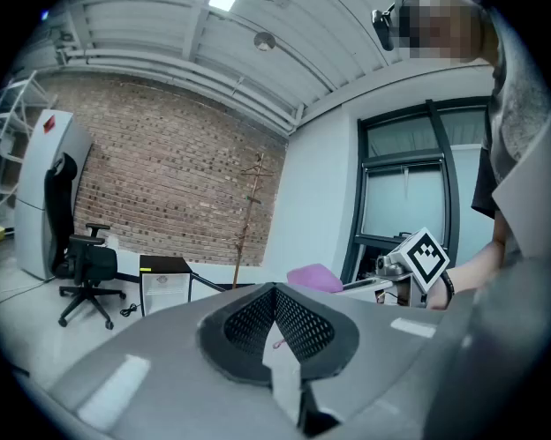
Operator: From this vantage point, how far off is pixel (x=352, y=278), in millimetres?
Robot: 1236 millimetres.
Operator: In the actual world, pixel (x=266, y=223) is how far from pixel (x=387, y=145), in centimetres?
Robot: 189.6 centimetres.
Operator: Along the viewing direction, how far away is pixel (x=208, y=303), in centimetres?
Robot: 7.0 centimetres.
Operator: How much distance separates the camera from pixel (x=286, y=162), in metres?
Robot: 2.045 metres.
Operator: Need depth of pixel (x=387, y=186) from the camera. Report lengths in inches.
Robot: 43.7 inches.
